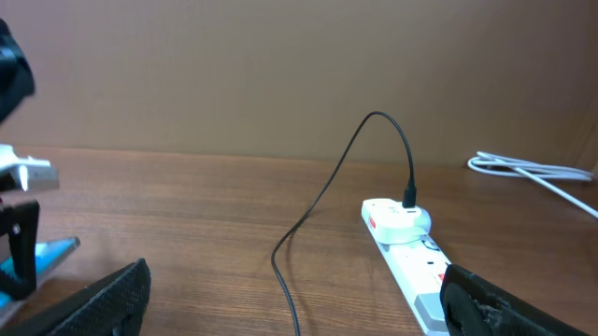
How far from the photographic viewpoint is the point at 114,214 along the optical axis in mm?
446

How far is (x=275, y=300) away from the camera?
12.36 inches

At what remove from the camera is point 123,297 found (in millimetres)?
80

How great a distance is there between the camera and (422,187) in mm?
542

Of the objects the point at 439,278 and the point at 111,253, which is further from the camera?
the point at 111,253

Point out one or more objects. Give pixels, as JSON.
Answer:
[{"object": "cable", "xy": [300, 222]}]

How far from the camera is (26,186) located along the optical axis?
0.282 m

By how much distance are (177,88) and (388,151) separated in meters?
0.448

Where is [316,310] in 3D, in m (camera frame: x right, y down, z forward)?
(0.020, 0.144, 0.303)

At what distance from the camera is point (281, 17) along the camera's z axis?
533 millimetres

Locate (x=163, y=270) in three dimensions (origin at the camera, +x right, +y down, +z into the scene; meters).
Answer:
(-0.152, 0.119, 0.347)

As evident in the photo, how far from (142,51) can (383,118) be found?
0.484 m

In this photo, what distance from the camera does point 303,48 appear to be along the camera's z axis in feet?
1.817

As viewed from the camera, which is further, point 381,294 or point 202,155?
point 202,155

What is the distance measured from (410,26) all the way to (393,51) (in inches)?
1.89

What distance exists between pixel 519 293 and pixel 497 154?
1.227ft

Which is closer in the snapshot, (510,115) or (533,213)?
(533,213)

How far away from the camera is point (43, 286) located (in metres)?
0.322
